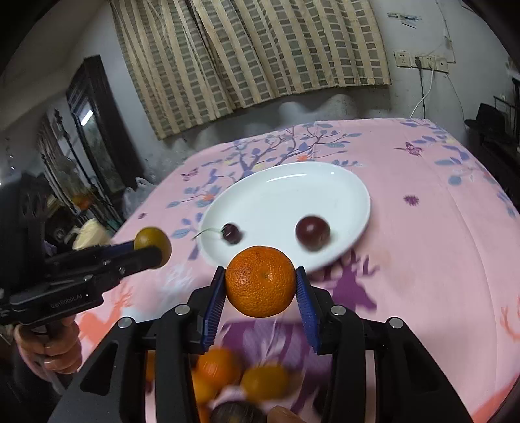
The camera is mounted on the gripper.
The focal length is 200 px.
Question: How about the cherry at (313, 231), does it exceed 5 centimetres across? Write 1 for yes and 0 for no.
Answer: 0

Question: I want to know how far the plate is from the camera. Answer in centimetres.
Answer: Seen from the camera, the plate lies at a depth of 34.4 centimetres.

Question: Which sits in front relative to the camera, the small yellow fruit at (268, 382) or the cloth at (416, 241)?
Answer: Between the small yellow fruit at (268, 382) and the cloth at (416, 241), the one more in the foreground is the small yellow fruit.

